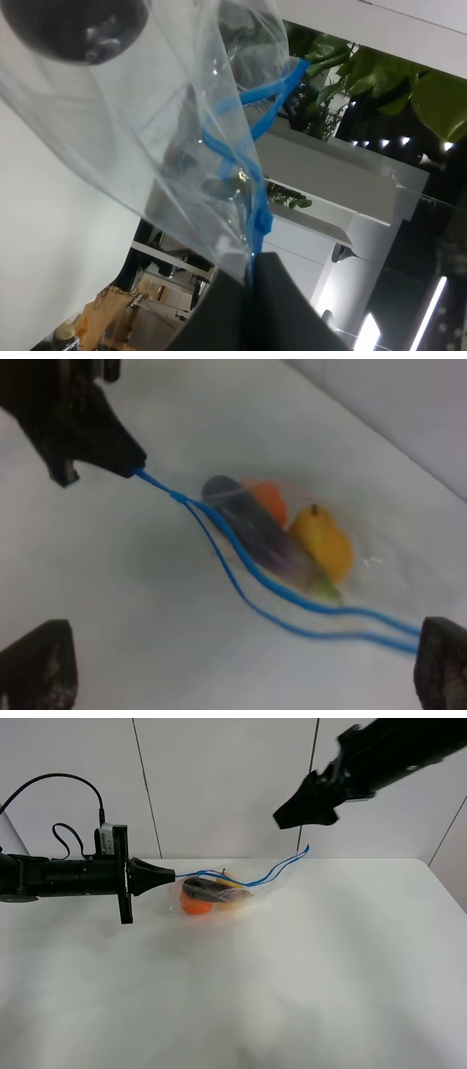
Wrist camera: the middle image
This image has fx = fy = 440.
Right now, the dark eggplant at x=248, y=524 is 331 millimetres from the gripper tips.
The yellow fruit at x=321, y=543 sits 331 millimetres from the gripper's fingertips.
